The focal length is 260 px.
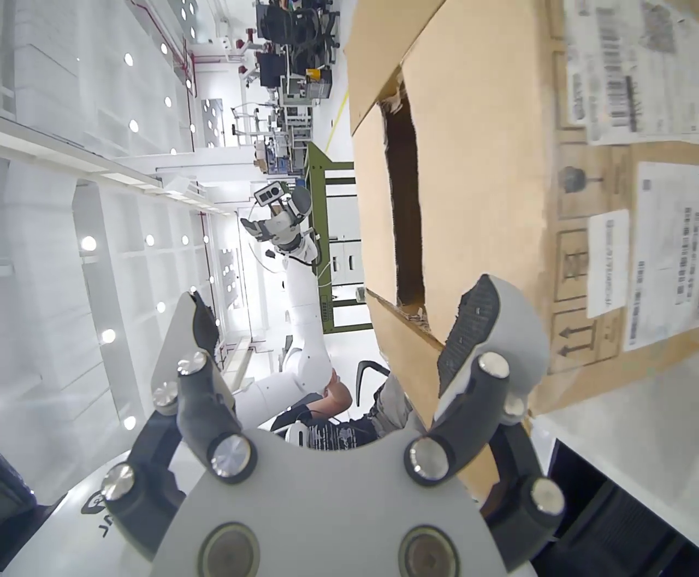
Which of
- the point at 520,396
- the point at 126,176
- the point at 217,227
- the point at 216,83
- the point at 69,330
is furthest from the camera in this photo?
the point at 217,227

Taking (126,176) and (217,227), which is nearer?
(126,176)

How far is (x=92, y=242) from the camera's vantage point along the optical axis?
430.3 cm

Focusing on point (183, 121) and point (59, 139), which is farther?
point (183, 121)

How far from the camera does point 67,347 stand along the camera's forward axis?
3.76 meters

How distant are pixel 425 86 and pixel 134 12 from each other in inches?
295.29

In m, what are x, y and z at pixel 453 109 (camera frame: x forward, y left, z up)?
(0.152, -0.070, 0.102)

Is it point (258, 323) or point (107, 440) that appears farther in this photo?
point (258, 323)

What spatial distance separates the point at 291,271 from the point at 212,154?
5.95 m

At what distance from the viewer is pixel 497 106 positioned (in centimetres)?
12.0

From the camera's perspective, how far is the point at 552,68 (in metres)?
0.09

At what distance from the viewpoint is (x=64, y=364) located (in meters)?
3.68

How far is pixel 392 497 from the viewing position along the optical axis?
0.05m

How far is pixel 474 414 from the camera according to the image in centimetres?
6.3

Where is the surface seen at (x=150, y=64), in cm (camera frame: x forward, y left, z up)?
(494.9, 382.4, 434.4)

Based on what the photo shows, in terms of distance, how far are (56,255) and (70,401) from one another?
2.26 metres

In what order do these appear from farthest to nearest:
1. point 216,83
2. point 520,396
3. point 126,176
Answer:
point 216,83 → point 126,176 → point 520,396

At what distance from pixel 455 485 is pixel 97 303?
6010mm

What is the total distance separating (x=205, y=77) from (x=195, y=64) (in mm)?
422

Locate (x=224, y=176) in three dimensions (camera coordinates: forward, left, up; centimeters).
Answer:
(563.3, 249.7, 219.5)

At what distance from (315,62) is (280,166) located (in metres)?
2.85

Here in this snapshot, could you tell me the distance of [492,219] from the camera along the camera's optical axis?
0.14 meters

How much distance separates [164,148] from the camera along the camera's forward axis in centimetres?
554.6
